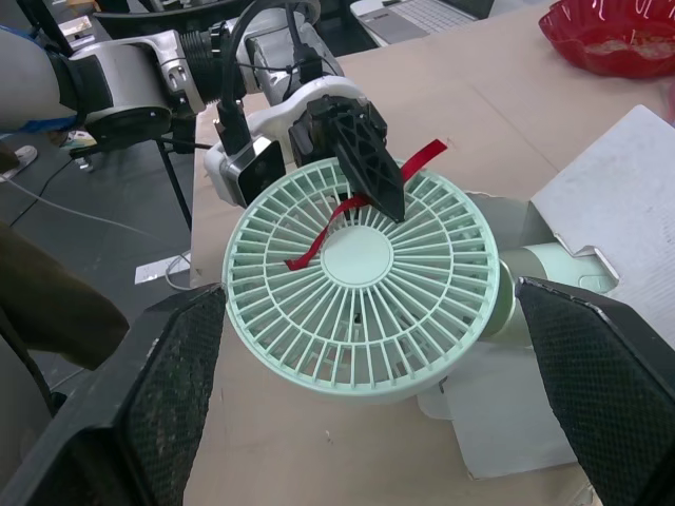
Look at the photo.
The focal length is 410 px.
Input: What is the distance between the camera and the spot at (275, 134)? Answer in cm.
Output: 27.1cm
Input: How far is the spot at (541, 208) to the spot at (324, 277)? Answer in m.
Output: 0.160m
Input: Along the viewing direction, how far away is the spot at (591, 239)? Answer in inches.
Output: 9.2in
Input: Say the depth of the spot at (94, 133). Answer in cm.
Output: 28.0cm
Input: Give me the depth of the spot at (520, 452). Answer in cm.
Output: 24.7cm
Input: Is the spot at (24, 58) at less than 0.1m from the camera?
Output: No
